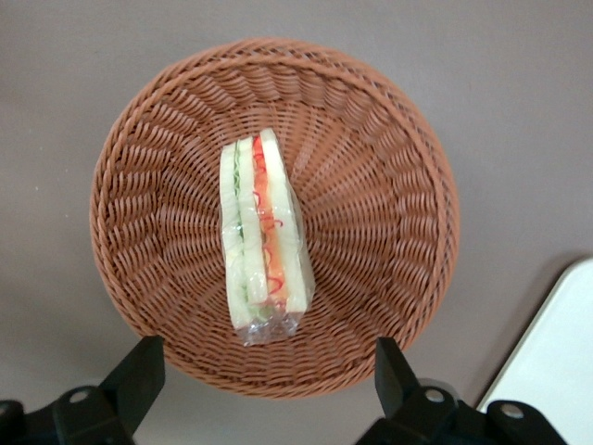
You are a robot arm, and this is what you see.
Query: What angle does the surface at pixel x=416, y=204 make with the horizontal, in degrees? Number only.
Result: 67
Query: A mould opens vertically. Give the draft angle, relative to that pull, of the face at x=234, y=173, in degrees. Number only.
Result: 45
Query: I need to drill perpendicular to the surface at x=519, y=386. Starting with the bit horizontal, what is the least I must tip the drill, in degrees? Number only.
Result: 89
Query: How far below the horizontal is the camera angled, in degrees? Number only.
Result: 77
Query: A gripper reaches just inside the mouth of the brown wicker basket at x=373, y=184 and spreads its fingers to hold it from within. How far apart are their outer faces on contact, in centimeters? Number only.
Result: 27.1
